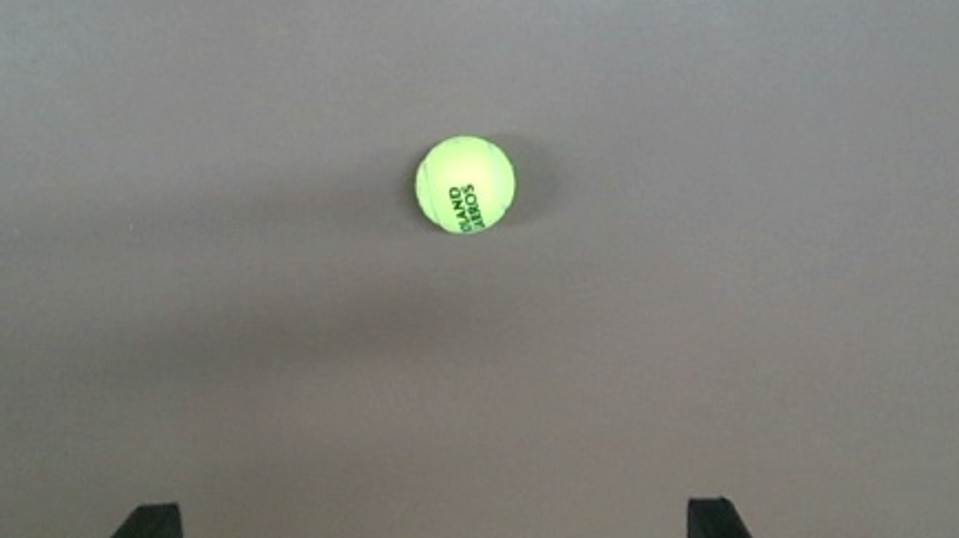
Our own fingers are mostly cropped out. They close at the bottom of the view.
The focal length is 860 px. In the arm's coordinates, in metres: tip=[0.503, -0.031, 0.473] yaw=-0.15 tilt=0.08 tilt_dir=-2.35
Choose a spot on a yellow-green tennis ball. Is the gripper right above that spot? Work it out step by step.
Yellow-green tennis ball: at (466, 188)
Going straight down, the gripper lands at: (500, 179)
Offset right in the picture ≈ -0.022 m
Offset up in the picture ≈ -0.005 m
Picture right, in the arm's axes = (cos(yaw), sin(yaw)) = (cos(-0.15), sin(-0.15)) = (0.989, -0.149)
Picture up, in the arm's axes = (-sin(yaw), cos(yaw)) = (0.149, 0.989)
Move = offset right · picture right + offset up · picture up = -0.022 · (0.989, -0.149) + (-0.005) · (0.149, 0.989) = (-0.023, -0.002) m
New position = tip + move = (0.503, -0.031) + (-0.023, -0.002) = (0.480, -0.033) m
Length of the move = √((-0.023)² + (-0.002)²) = 0.023 m
Lined up (within 0.02 m)? 0.023 ≥ 0.02, so no
